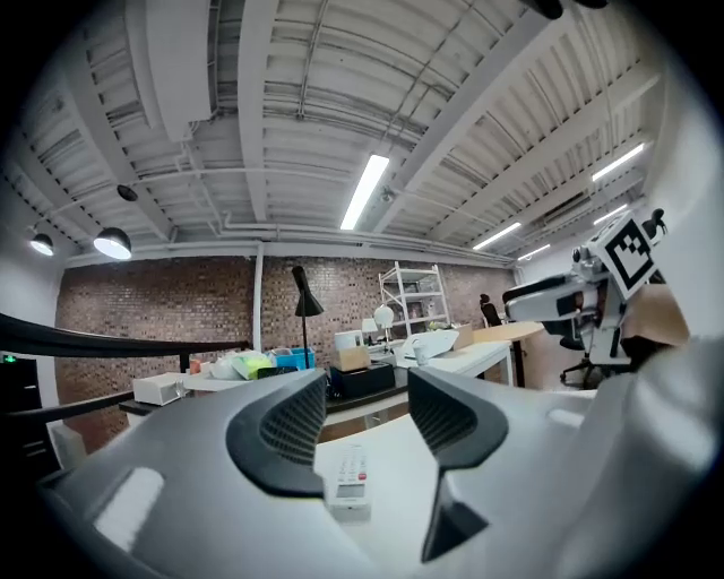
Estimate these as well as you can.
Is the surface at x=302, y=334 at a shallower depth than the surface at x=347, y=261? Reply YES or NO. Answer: YES
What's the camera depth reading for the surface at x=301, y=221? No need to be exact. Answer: 280 centimeters
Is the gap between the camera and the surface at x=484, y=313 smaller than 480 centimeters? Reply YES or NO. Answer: YES
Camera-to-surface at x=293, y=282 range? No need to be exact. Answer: 266 centimeters
